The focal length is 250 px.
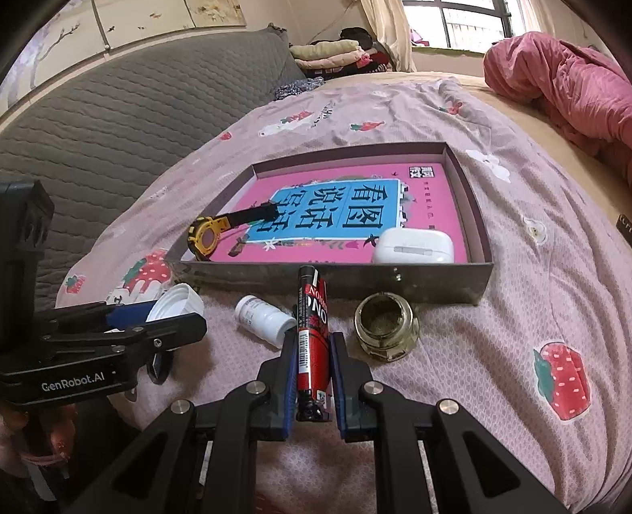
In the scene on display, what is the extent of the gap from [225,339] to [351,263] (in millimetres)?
123

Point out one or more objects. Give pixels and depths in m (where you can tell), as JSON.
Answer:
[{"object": "red marker", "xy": [313, 337], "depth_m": 0.107}, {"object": "bed", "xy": [540, 284]}]

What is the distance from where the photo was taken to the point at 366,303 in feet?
0.47

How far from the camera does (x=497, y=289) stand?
0.14 metres

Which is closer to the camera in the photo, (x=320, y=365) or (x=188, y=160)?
(x=320, y=365)

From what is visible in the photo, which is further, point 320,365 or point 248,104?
point 248,104

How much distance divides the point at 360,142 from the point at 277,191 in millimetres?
184

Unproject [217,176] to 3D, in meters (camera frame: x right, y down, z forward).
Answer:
(-0.200, -0.167, 0.459)

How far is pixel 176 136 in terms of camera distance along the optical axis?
0.71m

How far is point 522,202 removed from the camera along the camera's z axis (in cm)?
19.4

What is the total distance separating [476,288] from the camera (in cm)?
13.5

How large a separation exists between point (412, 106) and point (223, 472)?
67.8 centimetres

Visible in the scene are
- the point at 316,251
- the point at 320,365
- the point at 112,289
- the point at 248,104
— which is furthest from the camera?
the point at 248,104

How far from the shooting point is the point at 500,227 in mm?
174

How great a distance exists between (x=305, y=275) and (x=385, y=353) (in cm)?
6.9

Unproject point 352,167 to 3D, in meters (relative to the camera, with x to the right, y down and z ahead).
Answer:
(0.051, -0.127, 0.330)

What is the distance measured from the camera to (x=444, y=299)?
0.494 feet

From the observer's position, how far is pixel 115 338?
0.09 m
